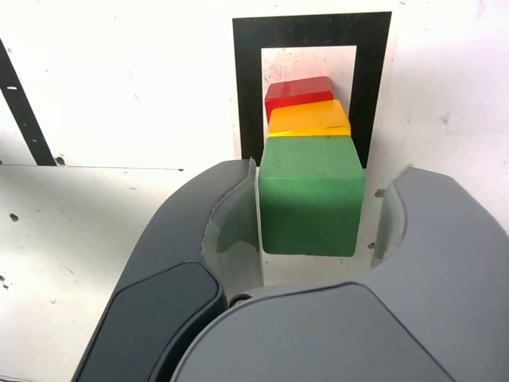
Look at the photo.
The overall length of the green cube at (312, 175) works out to two inches.
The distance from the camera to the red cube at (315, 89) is seven inches.
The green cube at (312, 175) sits four inches from the camera.
